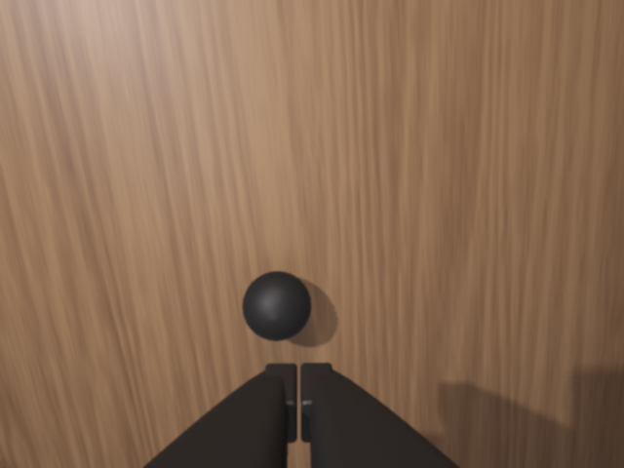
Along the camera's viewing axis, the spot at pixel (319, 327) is 249mm out.
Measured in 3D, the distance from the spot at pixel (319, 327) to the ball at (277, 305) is 55mm.
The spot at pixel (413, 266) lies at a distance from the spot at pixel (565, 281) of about 100mm.
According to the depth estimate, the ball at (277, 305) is 204mm from the camera.
